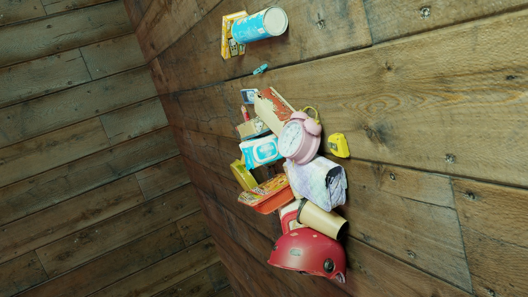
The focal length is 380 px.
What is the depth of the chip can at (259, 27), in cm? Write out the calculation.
Edges: (231, 31), (287, 18)
True span across the view ~ 15.4 cm
Apparent span = sqrt((287 - 231)**2 + (31 - 18)**2) = 57 px
Distance from the camera = focal length * true span / apparent span = 380 * 15.4 / 57 = 102.7 cm
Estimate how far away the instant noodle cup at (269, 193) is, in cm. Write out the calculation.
Edges: (238, 201), (286, 176)
True span across the view ~ 18.0 cm
Apparent span = sqrt((286 - 238)**2 + (201 - 176)**2) = 54 px
Distance from the camera = focal length * true span / apparent span = 380 * 18.0 / 54 = 126.7 cm
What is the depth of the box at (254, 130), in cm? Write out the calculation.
Edges: (238, 134), (264, 123)
True span across the view ~ 9.4 cm
Apparent span = sqrt((264 - 238)**2 + (134 - 123)**2) = 28 px
Distance from the camera = focal length * true span / apparent span = 380 * 9.4 / 28 = 127.6 cm
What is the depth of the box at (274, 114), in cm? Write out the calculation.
Edges: (254, 93), (285, 124)
True span across the view ~ 12.8 cm
Apparent span = sqrt((285 - 254)**2 + (124 - 93)**2) = 44 px
Distance from the camera = focal length * true span / apparent span = 380 * 12.8 / 44 = 110.5 cm
